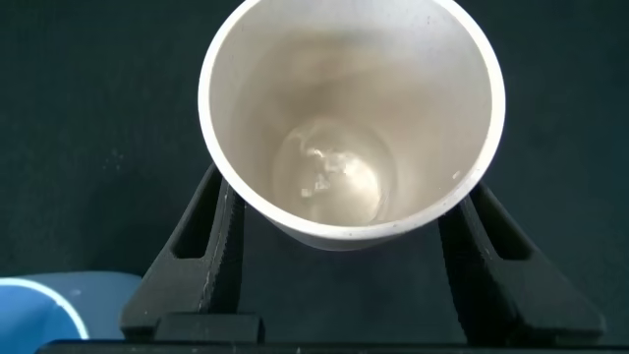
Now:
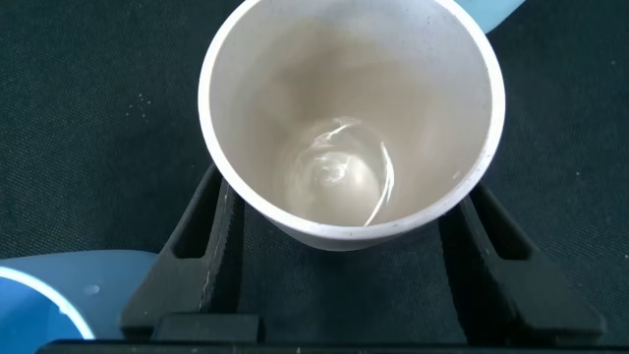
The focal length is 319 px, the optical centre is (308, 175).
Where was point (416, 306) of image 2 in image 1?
[344, 300]
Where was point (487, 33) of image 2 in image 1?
hidden
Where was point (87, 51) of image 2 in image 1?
[71, 119]
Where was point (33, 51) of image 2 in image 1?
[27, 122]
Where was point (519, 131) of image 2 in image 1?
hidden
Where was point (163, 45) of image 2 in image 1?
[132, 109]
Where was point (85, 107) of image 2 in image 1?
[70, 163]
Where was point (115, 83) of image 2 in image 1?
[94, 142]
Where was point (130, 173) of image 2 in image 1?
[109, 213]
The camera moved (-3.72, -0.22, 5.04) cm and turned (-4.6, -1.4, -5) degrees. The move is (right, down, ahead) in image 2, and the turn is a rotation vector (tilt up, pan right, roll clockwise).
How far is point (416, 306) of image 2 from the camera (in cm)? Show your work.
Match in image 1: (344, 300)
Lens distortion: small
With the camera's turn undone = (344, 300) rotated by (4.6, 1.4, 5) degrees = (341, 275)
Disparity in x = 341 − 416 = -75 px
Pixels from centre = 341 − 308 = 33 px
Depth = (focal length × move right − pixels from centre × move ahead) ÷ disparity = (319 × (-3.72) − 33 × 5.04) ÷ (-75) = (-1186.68 − 166.32) ÷ (-75) = -1353 ÷ (-75) = 18.0 cm
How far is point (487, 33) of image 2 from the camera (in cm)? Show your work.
Match in image 1: hidden, so can't triangulate
Depth ≈ 19.6 cm
